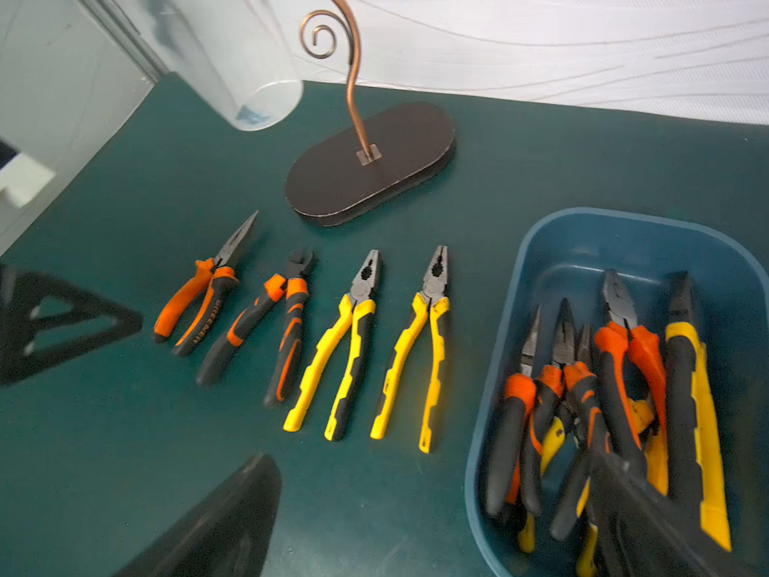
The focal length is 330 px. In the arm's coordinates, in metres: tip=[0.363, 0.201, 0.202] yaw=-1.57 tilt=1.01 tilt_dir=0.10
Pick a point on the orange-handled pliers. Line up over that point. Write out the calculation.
Orange-handled pliers: pixel (214, 276)
Where the gripper would land: (464, 493)
Error right in the picture ≈ -0.265 m
Error up in the picture ≈ 0.191 m
Picture right, in the arm's axes = (cos(yaw), sin(yaw)) = (cos(-1.57), sin(-1.57)) = (0.001, -1.000)
Picture up, in the arm's axes = (-sin(yaw), cos(yaw)) = (1.000, 0.001)
Move = error right × picture right + error up × picture up = -0.265 × (0.001, -1.000) + 0.191 × (1.000, 0.001) = (0.191, 0.265) m
New position = tip + move = (0.363, 0.201) + (0.191, 0.265) = (0.554, 0.466) m
Length of the move = √(0.191² + 0.265²) = 0.327 m
Lined up already (within 0.02 m)? 0.327 ≥ 0.02, so no
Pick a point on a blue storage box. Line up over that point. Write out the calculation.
Blue storage box: pixel (582, 241)
Where the gripper would land: (464, 493)
Error right in the picture ≈ 0.115 m
Error up in the picture ≈ 0.180 m
Picture right, in the arm's axes = (cos(yaw), sin(yaw)) = (cos(-1.57), sin(-1.57)) = (0.001, -1.000)
Picture up, in the arm's axes = (-sin(yaw), cos(yaw)) = (1.000, 0.001)
Move = error right × picture right + error up × picture up = 0.115 × (0.001, -1.000) + 0.180 × (1.000, 0.001) = (0.180, -0.115) m
New position = tip + move = (0.363, 0.201) + (0.180, -0.115) = (0.543, 0.086) m
Length of the move = √(0.180² + (-0.115)²) = 0.214 m
Lined up already (within 0.02 m)? 0.214 ≥ 0.02, so no
